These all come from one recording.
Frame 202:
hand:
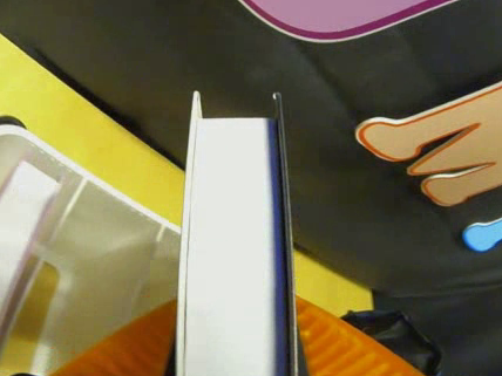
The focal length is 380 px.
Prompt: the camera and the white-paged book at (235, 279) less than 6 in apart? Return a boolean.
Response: true

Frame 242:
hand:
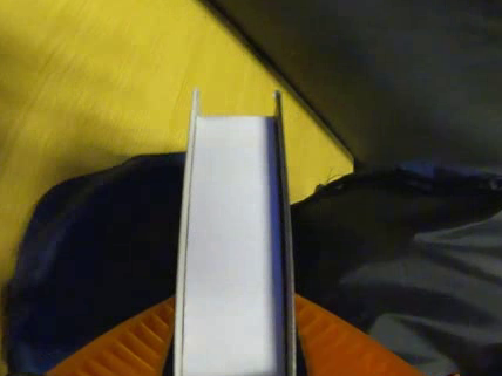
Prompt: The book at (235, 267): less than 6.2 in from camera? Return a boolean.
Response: true

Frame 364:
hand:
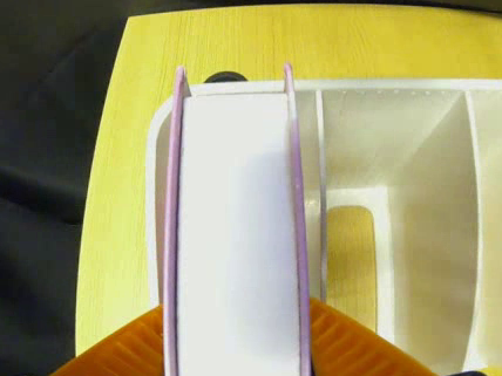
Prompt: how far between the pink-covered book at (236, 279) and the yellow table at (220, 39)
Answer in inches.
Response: about 13.2 in

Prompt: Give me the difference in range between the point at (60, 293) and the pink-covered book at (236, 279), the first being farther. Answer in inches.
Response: about 14.2 in

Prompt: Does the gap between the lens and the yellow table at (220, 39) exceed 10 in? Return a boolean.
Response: true

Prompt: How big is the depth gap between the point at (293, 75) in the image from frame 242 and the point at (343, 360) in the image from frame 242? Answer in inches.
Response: about 15.2 in

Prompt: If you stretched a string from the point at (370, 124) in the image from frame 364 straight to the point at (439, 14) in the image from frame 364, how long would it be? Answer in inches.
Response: about 12.2 in

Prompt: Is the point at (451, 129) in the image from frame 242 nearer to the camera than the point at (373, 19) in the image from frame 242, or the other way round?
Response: the point at (373, 19) in the image from frame 242

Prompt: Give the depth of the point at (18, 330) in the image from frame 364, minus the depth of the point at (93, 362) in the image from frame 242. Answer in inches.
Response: 13.7 in

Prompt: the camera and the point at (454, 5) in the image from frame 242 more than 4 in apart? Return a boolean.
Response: true

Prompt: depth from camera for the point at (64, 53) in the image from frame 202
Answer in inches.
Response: about 15.5 in

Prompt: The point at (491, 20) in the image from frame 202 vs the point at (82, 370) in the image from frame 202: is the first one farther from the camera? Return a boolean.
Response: true

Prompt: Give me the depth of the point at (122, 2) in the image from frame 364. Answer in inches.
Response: about 13.3 in

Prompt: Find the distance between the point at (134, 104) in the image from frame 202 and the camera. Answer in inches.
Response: about 18.4 in

